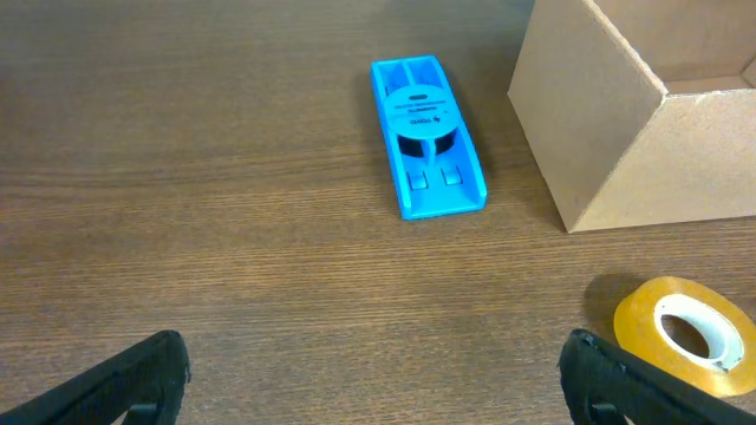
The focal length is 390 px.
To be in line with the box seen at (633,93), the fingertips should slide 11 cm right.
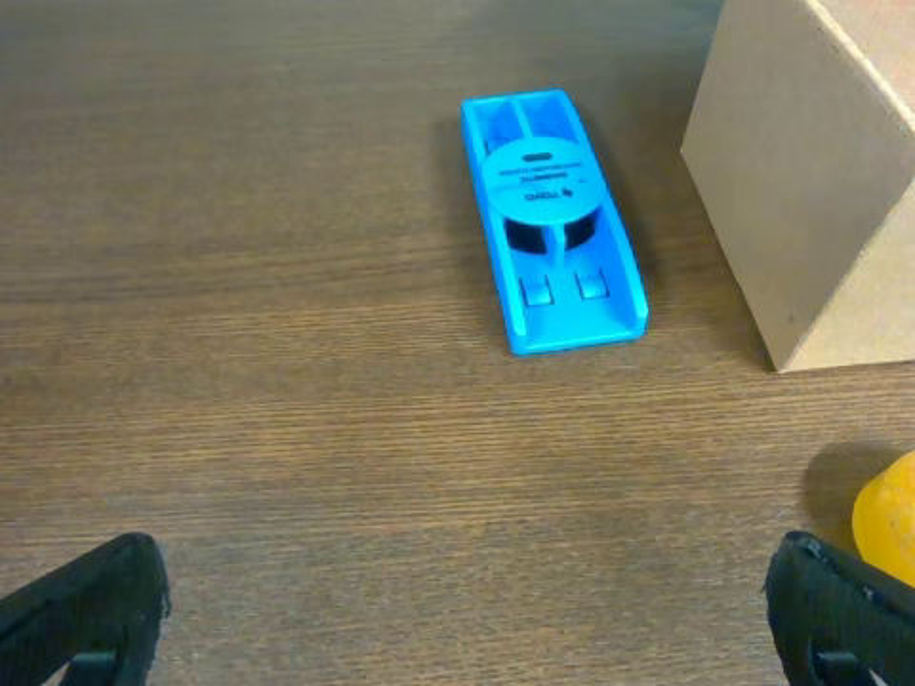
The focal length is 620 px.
To be in line with the box seen at (885,145), the fingertips should slide 11 cm right.
